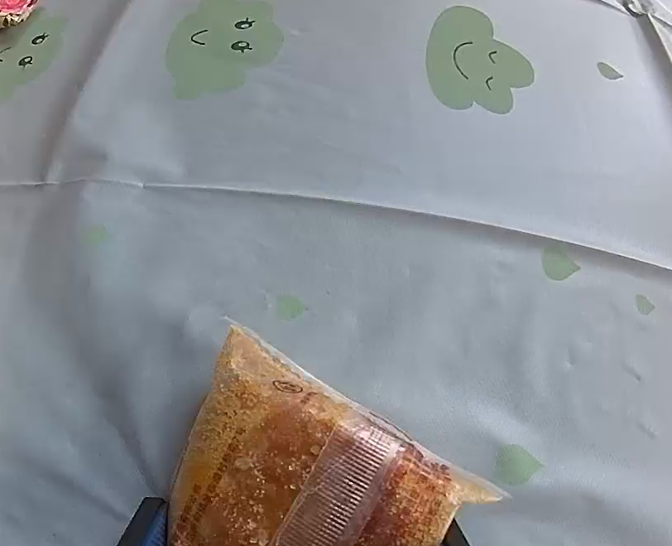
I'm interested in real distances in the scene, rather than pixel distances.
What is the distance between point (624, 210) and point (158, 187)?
6.19 inches

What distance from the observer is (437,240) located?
0.15 metres

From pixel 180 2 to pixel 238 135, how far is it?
88 millimetres

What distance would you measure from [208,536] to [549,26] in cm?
24.3

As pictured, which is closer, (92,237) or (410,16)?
(92,237)

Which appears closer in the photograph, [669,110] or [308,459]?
[308,459]

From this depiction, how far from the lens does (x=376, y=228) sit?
148 millimetres

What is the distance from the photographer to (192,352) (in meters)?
0.13

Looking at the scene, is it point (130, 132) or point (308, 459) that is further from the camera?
point (130, 132)

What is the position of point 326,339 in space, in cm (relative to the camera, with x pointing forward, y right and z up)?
(13.2, -0.2, -1.7)

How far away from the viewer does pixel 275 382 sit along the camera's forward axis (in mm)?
106

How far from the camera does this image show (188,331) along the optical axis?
129 mm

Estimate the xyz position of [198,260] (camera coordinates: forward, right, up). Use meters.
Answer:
(0.139, -0.038, 0.004)

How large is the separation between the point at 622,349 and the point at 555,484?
0.05 meters

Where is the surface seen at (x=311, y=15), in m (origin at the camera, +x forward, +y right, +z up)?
(0.191, -0.008, 0.107)

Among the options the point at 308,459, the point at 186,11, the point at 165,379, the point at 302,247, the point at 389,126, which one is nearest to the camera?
the point at 308,459

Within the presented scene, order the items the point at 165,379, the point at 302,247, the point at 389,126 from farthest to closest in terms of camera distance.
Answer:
1. the point at 389,126
2. the point at 302,247
3. the point at 165,379

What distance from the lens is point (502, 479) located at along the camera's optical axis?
119 mm

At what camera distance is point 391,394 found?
0.416 ft

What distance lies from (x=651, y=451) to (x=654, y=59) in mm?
197

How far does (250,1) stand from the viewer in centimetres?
19.3

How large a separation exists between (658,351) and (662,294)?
22mm

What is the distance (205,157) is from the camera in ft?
0.51
